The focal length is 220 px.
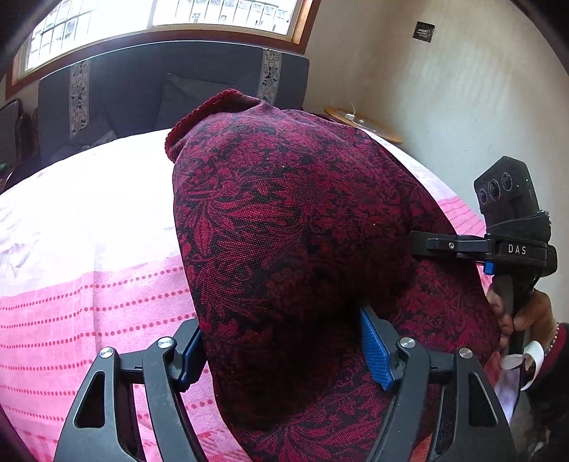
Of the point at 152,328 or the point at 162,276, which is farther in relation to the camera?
the point at 162,276

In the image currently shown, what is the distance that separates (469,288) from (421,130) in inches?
62.79

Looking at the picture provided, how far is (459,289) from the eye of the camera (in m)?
0.14

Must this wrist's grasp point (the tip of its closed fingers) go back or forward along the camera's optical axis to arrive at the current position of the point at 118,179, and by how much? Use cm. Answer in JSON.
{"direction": "forward", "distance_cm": 7.6}

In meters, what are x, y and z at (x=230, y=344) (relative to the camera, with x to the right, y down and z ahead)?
(-0.021, 0.041, 0.077)

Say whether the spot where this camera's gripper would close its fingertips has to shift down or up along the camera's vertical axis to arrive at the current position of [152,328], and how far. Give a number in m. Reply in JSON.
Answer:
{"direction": "down", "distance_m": 0.024}

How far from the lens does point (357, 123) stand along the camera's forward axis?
1128 millimetres

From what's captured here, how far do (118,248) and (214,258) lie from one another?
13.3cm

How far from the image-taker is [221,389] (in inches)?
3.02

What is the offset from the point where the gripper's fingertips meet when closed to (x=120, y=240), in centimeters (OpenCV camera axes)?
(-14.7, -3.5, 2.5)

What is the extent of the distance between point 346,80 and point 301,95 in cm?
59.1

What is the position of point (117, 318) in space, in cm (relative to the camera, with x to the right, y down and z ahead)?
(-11.7, 5.5, 11.3)

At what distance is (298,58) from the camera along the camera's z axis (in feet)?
3.15

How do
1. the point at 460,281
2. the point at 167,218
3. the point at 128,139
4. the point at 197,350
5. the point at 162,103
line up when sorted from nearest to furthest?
the point at 197,350
the point at 460,281
the point at 167,218
the point at 128,139
the point at 162,103

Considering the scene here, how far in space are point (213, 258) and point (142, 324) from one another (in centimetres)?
9.0

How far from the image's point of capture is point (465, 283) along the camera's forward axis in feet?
0.46

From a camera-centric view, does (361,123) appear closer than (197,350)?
No

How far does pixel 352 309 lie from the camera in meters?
0.11

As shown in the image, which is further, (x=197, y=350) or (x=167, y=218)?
(x=167, y=218)

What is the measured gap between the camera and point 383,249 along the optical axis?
0.12 metres

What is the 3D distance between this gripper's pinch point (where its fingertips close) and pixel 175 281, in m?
0.08

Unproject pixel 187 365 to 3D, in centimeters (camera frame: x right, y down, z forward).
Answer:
(-3.6, 4.6, 6.5)

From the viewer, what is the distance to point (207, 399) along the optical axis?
3.85 inches

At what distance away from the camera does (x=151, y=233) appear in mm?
170

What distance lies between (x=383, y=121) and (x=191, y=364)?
1.89m

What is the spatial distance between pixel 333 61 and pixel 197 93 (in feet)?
3.58

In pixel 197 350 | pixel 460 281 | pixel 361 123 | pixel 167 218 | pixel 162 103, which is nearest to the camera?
pixel 197 350
